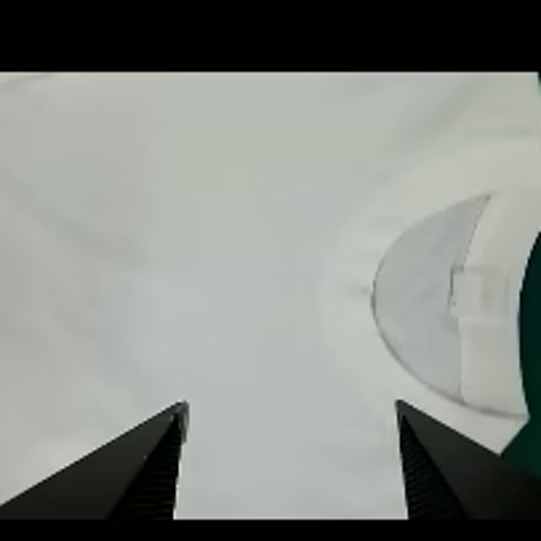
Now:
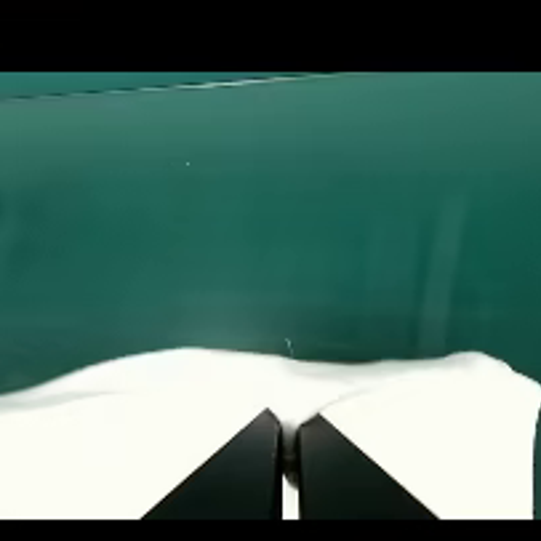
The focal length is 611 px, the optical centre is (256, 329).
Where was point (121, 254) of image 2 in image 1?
out of view
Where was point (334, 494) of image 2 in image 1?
on the gripper
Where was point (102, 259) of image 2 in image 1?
out of view
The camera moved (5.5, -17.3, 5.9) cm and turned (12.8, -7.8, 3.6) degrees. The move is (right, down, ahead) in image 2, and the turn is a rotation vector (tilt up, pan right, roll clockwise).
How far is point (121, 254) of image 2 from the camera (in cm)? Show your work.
Same point in image 1: out of view, so can't triangulate
Depth by eye ~ 37.8 cm
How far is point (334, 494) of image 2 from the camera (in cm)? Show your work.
Same point in image 1: it moves with the camera, so can't triangulate
Depth by eye ~ 11.7 cm
